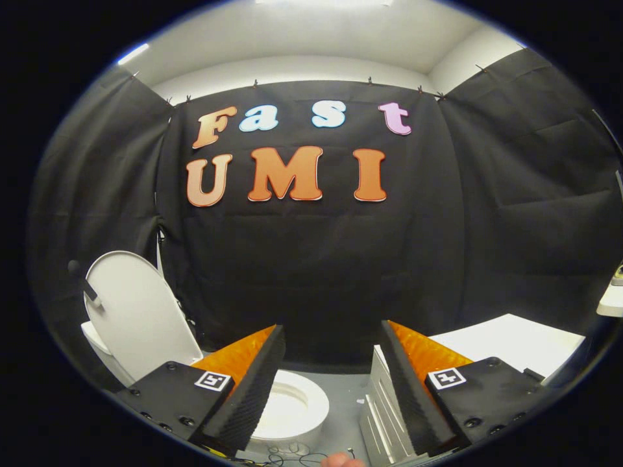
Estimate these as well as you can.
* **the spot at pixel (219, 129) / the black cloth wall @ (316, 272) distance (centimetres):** 131.3
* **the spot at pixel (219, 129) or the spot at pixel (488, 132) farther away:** spot at pixel (219, 129)
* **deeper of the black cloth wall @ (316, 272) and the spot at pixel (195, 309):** spot at pixel (195, 309)
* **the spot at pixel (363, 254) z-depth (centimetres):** 112.2
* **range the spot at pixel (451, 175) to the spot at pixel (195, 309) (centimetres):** 216.0
